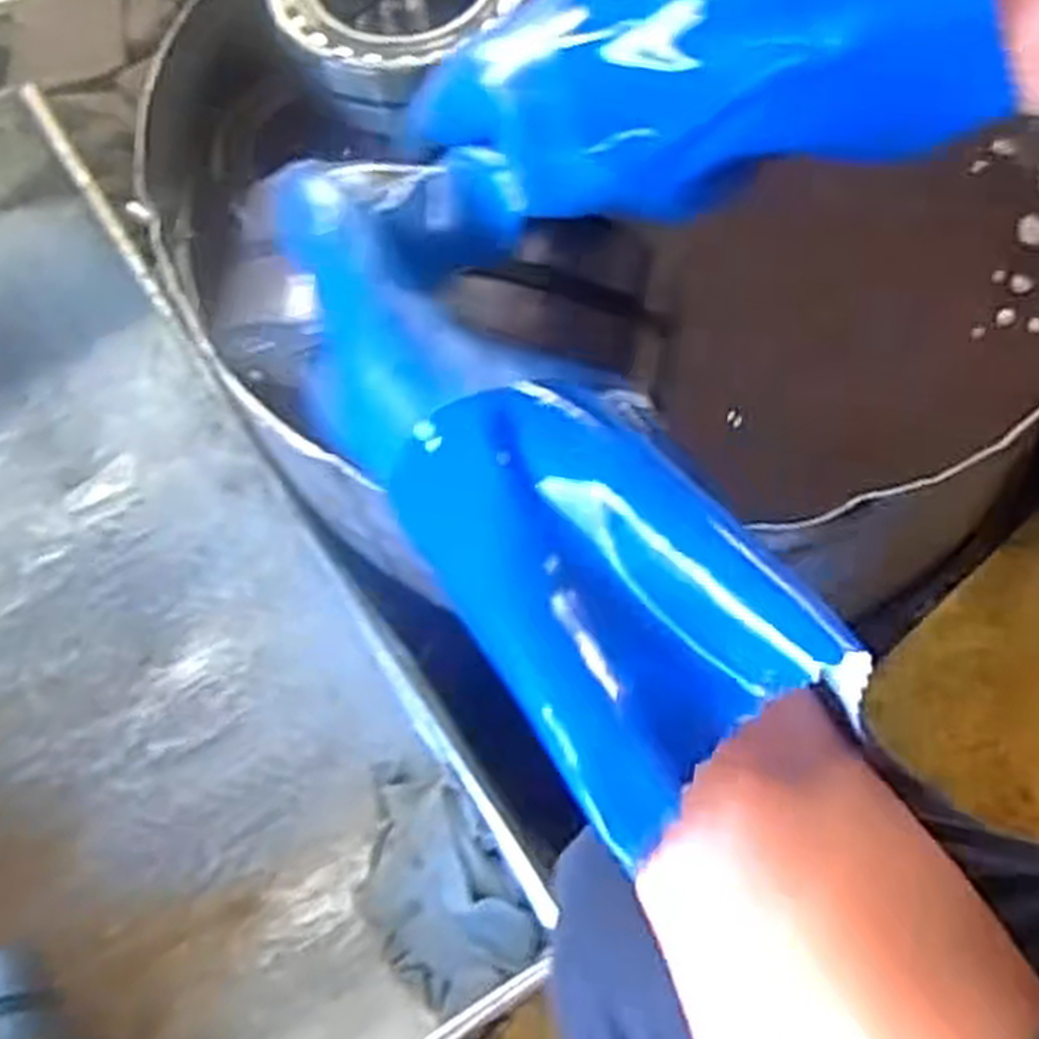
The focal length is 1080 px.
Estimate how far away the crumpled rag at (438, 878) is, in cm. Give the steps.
Edges: (381, 773), (498, 990)
Real size: about 14.1 cm
Size in pixels = sqrt((498 - 381)^2 + (990 - 773)^2) = 247 px
Depth = focal length * real size / size in pixels = 1080 * 14.1 / 247 = 61.7 cm
